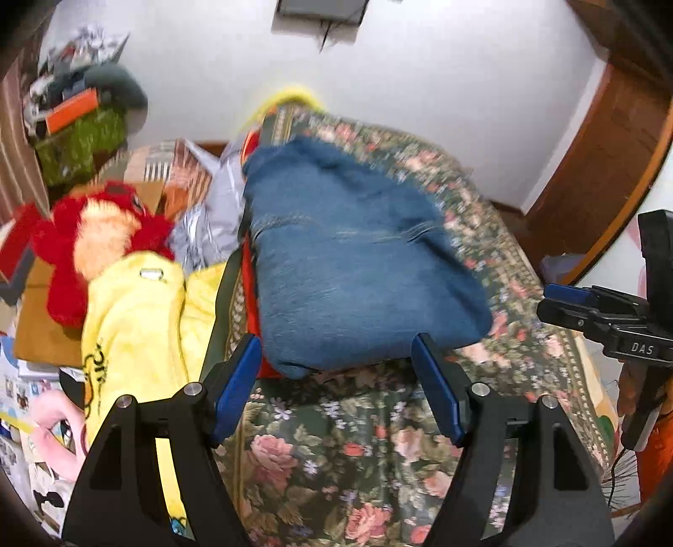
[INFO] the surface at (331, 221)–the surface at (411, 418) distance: 23.7 centimetres.
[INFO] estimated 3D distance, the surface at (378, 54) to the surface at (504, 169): 130.3 centimetres.
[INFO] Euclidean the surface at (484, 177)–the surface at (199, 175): 187.8 centimetres.
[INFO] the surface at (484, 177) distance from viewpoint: 164.8 centimetres.
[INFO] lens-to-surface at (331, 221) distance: 24.2 centimetres.
